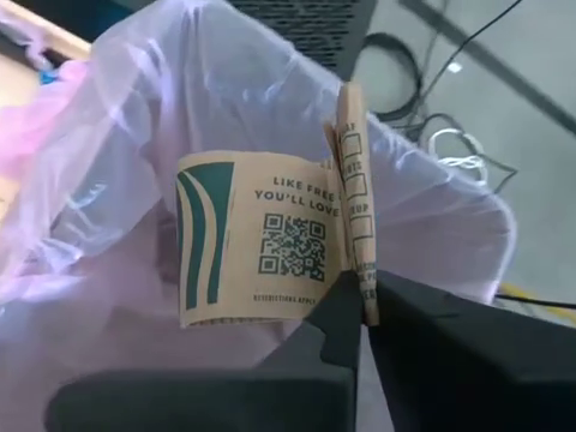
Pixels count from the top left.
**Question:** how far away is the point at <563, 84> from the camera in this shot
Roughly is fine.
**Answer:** 153 cm.

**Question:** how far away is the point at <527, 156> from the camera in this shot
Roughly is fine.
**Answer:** 147 cm.

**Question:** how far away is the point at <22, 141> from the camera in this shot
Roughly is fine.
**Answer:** 34 cm.

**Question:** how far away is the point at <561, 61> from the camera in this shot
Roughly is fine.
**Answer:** 153 cm.

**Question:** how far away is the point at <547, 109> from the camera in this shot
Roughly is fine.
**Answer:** 151 cm.

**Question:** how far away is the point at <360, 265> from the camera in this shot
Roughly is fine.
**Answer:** 9 cm.

